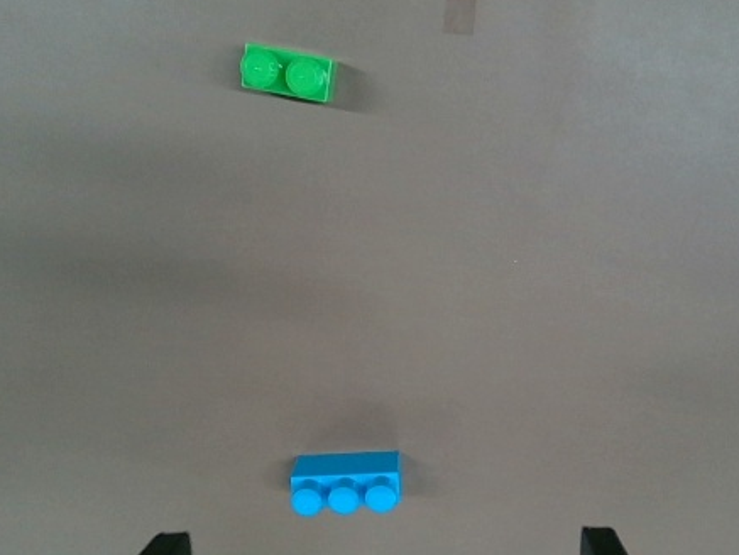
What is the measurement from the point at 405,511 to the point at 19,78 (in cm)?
49.3

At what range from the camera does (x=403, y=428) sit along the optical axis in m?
0.597

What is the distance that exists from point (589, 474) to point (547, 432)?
63 mm

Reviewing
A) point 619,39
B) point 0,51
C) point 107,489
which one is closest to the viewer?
point 619,39

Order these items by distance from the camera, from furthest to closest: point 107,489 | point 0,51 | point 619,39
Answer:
point 107,489 > point 0,51 > point 619,39

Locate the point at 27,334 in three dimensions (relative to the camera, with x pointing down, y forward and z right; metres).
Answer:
(0.050, 0.595, -0.295)

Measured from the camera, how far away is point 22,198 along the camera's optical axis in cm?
56.3

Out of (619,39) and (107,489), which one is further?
(107,489)

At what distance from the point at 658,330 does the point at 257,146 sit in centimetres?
37.6

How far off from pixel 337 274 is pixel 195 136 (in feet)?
0.519

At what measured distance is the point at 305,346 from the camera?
581 millimetres

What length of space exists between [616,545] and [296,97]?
450mm

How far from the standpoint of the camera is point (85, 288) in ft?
1.904

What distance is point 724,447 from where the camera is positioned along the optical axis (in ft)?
1.906

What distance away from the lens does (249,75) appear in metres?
0.479

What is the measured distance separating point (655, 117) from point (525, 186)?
4.60 inches

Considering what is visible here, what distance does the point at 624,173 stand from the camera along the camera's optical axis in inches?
20.52

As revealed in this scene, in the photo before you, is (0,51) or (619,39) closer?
(619,39)

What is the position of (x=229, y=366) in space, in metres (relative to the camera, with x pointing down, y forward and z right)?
(0.079, 0.592, -0.123)

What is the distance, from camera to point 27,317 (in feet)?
1.940

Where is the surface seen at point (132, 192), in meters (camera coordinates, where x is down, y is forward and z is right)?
(-0.069, 0.555, -0.191)

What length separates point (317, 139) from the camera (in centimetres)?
53.3
